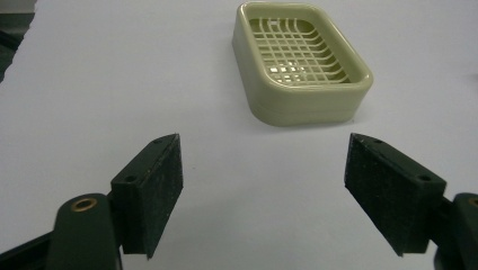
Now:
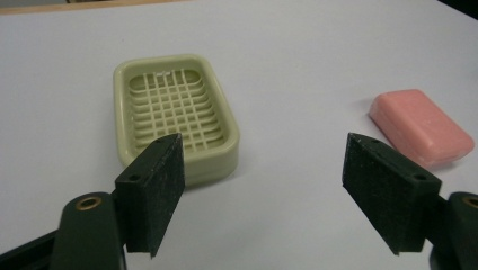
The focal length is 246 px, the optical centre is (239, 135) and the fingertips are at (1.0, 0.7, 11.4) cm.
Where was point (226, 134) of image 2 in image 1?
[352, 77]
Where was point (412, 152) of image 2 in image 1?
out of view
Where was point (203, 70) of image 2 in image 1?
[320, 19]
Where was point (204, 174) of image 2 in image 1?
[323, 113]
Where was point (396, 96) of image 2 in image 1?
out of view
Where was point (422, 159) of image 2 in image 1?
out of view
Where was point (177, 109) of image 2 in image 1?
[296, 53]
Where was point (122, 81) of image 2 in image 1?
[246, 19]
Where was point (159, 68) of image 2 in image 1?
[275, 14]
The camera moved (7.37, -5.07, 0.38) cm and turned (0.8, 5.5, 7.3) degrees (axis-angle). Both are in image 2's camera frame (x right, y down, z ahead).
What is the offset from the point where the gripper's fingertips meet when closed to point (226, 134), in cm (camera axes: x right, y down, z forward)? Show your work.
Same point in image 1: (352, 77)
Lens distortion: small
Without the rotation = (352, 77) rotated by (-0.8, -5.5, -7.3) degrees = (317, 71)
Parallax in x = 317 - 226 = 91 px
Pixels from centre = 317 - 239 = 78 px
Depth = (focal length * move right - pixels from centre * move ahead) / parallax = (246 * 7.37 - 78 * 0.38) / 91 = (1813.02 - 29.64) / 91 = 1783.38 / 91 = 19.6 cm
Right of the camera = (x - centre x) * depth / focal length = (226 - 239) * 19.6 / 246 = -1.0 cm
Down from the camera = (y - centre y) * depth / focal length = (134 - 135) * 19.6 / 246 = -0.1 cm
From the fingertips = (right, down, depth) - fingertips = (-1.0, -0.1, 19.6) - (1.0, 0.7, 11.4) = (-2.0, -0.8, 8.2) cm
Is that point where the fingertips would close? no
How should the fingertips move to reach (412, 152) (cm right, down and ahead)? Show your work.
Same point in image 1: out of view, so can't triangulate
Estimated depth ~ 20.9 cm
Right of the camera ~ 14.9 cm
Down from the camera ~ 1.5 cm
From the fingertips = (right, down, depth) - fingertips = (14.9, 1.5, 20.9) - (1.0, 0.7, 11.4) = (13.9, 0.8, 9.5) cm
Is that point where the fingertips would close? no
